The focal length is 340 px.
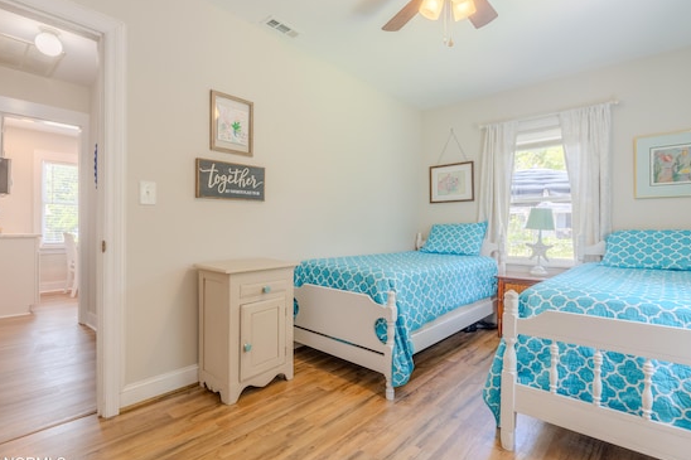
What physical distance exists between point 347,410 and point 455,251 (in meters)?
2.03

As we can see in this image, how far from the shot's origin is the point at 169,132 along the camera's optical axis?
2.04 m

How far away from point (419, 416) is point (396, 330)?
0.45 metres

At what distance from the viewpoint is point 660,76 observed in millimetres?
2664

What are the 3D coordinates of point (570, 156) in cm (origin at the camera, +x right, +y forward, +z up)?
(209, 305, 68)

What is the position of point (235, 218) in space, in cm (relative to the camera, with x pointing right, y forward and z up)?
(-76, 238, 8)

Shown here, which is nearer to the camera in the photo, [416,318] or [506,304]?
[506,304]

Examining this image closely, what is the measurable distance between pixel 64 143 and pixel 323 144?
4879 mm

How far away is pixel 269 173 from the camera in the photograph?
8.44ft

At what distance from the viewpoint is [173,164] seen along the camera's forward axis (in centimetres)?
207

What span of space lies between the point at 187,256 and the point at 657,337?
2322mm

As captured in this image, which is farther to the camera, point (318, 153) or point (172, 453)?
point (318, 153)

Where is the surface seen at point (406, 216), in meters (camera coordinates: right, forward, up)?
(0.74, 4.01, 0.17)

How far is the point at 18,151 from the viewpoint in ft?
16.4

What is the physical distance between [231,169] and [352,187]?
129cm

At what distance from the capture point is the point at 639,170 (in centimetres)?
275

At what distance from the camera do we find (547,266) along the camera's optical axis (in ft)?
10.4

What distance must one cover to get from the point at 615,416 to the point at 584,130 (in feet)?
8.45

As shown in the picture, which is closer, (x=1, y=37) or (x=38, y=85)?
(x=1, y=37)

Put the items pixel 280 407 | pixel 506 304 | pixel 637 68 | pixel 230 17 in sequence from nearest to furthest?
pixel 506 304 < pixel 280 407 < pixel 230 17 < pixel 637 68

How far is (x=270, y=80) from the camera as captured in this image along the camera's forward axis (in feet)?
8.38

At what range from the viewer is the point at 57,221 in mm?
5394

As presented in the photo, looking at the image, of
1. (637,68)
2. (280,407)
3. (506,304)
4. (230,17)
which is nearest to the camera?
(506,304)
